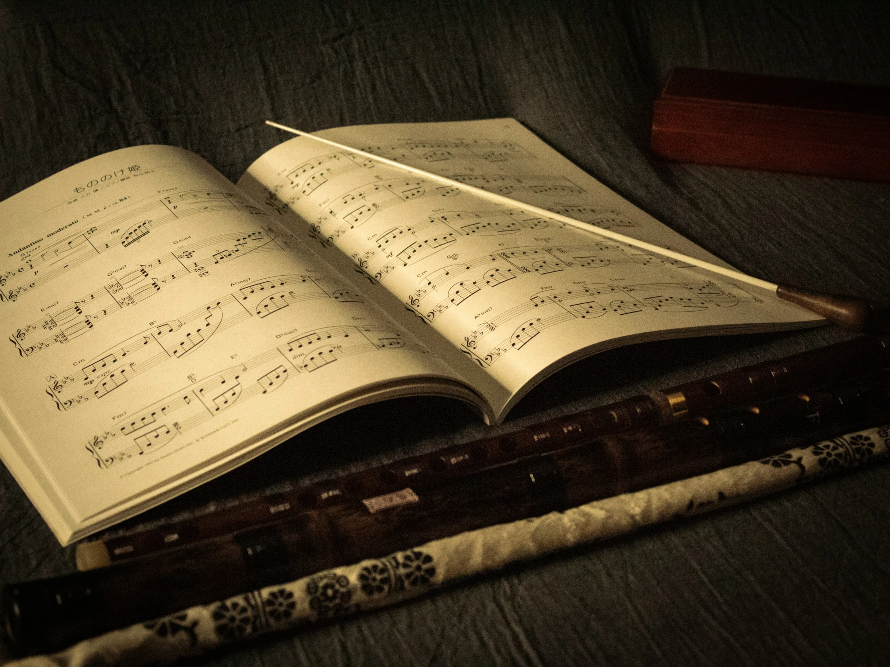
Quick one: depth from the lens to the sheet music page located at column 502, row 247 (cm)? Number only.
58.7
